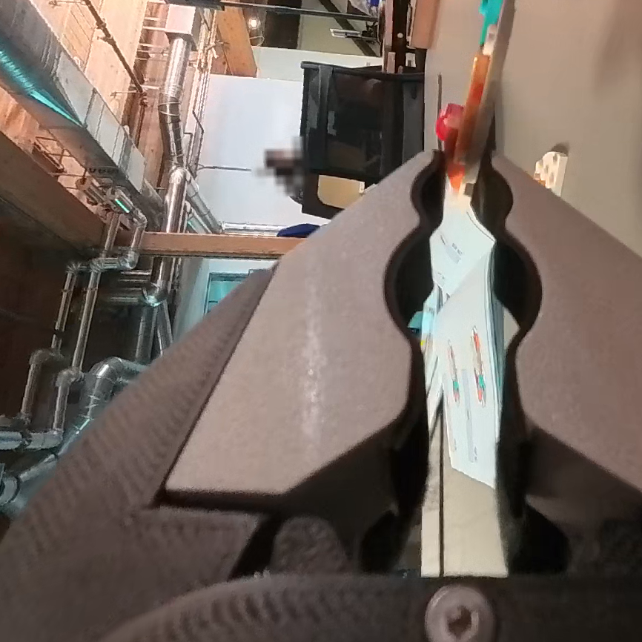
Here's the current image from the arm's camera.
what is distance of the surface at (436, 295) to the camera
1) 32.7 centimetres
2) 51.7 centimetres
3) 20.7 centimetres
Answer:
2) 51.7 centimetres
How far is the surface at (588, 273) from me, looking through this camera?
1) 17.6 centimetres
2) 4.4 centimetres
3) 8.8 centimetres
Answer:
3) 8.8 centimetres
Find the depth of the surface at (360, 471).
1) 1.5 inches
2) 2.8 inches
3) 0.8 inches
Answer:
2) 2.8 inches
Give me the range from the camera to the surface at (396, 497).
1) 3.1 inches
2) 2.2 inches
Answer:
1) 3.1 inches
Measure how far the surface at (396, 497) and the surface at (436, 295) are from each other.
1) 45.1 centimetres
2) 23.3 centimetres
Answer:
1) 45.1 centimetres
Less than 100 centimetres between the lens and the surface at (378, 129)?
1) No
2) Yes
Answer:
1) No
